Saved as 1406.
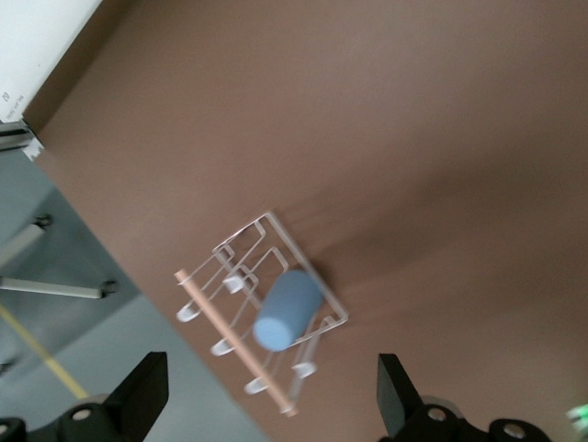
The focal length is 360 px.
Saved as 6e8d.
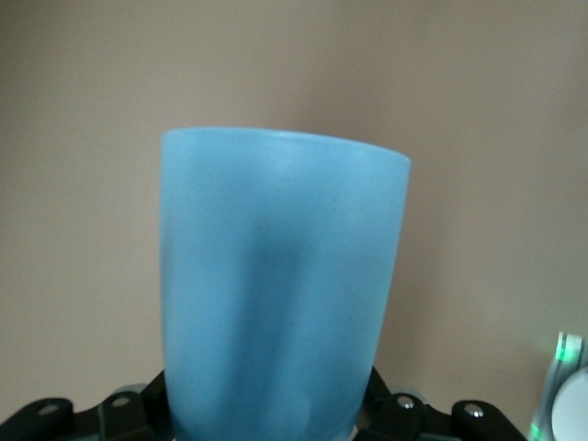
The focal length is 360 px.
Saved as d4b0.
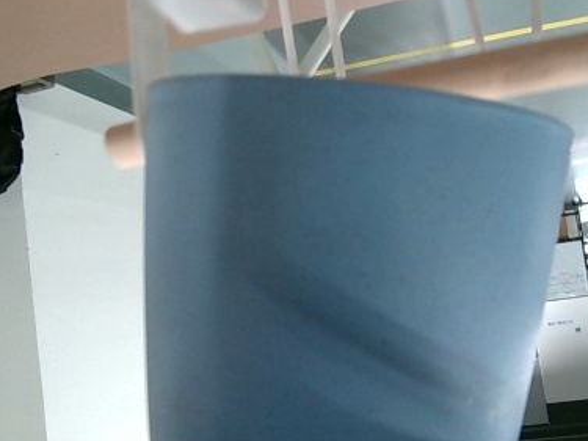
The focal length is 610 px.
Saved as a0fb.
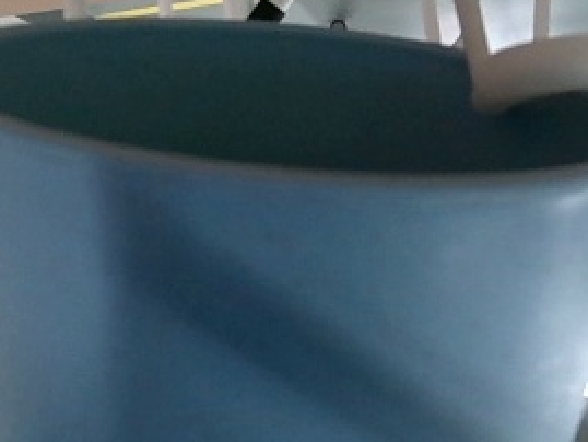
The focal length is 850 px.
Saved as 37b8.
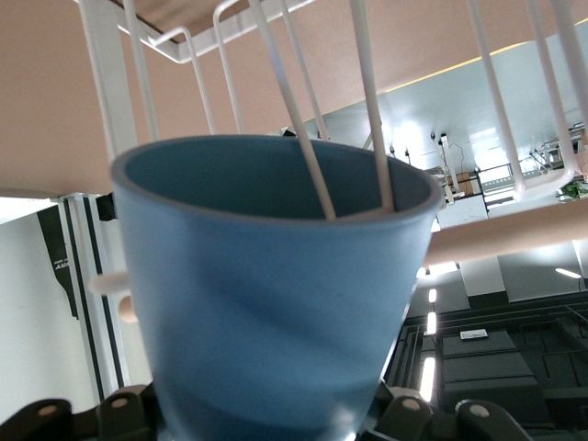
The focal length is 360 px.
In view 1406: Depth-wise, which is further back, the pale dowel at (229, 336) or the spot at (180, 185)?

the spot at (180, 185)

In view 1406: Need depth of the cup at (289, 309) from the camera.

49.5 centimetres

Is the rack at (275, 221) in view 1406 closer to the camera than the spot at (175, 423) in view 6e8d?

nope

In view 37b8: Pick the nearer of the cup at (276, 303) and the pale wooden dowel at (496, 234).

the cup

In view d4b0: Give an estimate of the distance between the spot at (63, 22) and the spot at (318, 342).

44.7 centimetres

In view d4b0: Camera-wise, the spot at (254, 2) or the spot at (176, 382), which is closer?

the spot at (176, 382)

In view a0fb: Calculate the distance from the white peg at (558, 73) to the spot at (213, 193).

5.5 centimetres

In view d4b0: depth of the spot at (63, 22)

46.8 centimetres

